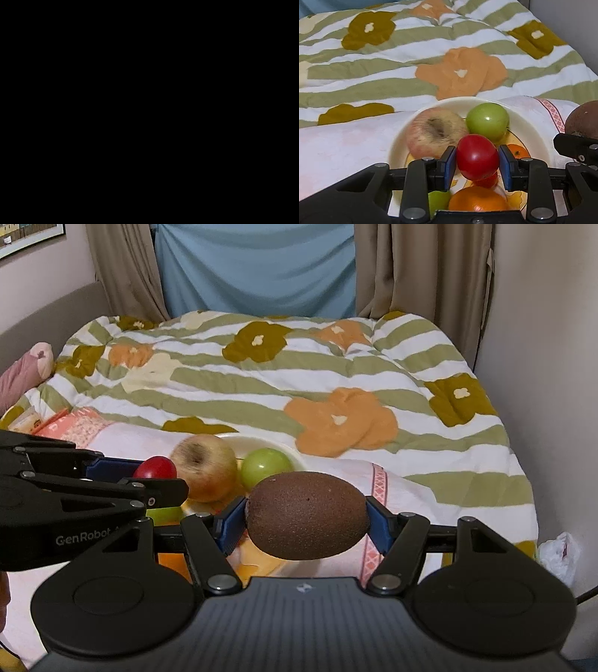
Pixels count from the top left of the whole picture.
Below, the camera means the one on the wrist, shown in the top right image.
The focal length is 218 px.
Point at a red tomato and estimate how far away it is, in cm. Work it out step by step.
Pixel: (477, 156)
Edge pixels: (474, 134), (480, 180)
Size in pixels = sqrt((480 - 474)^2 + (180 - 134)^2) = 46 px
True size ≈ 3.2 cm
Distance = focal length * true size / size in pixels = 218 * 3.2 / 46 = 15.2 cm
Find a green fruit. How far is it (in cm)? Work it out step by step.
Pixel: (488, 119)
Edge pixels: (468, 112), (508, 130)
Size in pixels = sqrt((508 - 468)^2 + (130 - 112)^2) = 44 px
True size ≈ 5.4 cm
Distance = focal length * true size / size in pixels = 218 * 5.4 / 44 = 26.8 cm
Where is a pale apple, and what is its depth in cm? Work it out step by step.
Pixel: (432, 133)
Edge pixels: (408, 151), (458, 114)
Size in pixels = sqrt((458 - 408)^2 + (151 - 114)^2) = 62 px
True size ≈ 6.9 cm
Distance = focal length * true size / size in pixels = 218 * 6.9 / 62 = 24.3 cm
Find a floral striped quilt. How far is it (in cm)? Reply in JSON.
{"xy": [423, 45], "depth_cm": 72.9}
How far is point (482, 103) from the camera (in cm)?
30.7
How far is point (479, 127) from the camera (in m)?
0.261
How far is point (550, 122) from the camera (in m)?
0.324
